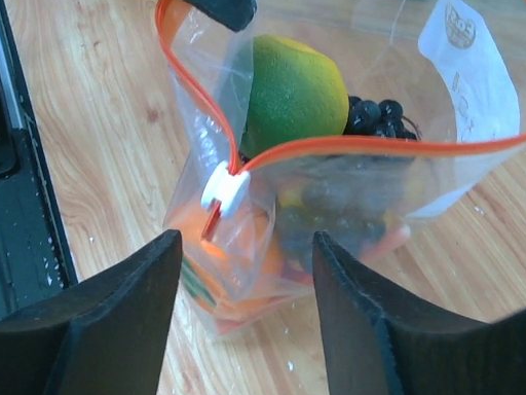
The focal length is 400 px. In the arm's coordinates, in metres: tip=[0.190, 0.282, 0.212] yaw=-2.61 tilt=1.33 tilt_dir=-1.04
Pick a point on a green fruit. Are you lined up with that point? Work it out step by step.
Green fruit: at (299, 96)
Where the gripper would land if lowered vertically: (245, 241)
Offset right in the image ≈ 0.024 m
Offset up in the image ≈ 0.082 m
Image right, in the arm's axes = (cos(yaw), sin(yaw)) = (cos(-2.61), sin(-2.61)) = (-0.862, -0.507)
Image up, in the arm's axes = (-sin(yaw), cos(yaw)) = (0.507, -0.862)
Move = offset right × image right + offset up × image up = 0.024 × (-0.862, -0.507) + 0.082 × (0.507, -0.862) = (0.021, -0.083) m
Goal = tip + move = (0.190, 0.282) + (0.021, -0.083) = (0.211, 0.199) m
Length of the move = √(0.021² + (-0.083)²) = 0.086 m
Lined up (within 0.02 m)? 0.086 ≥ 0.02, so no
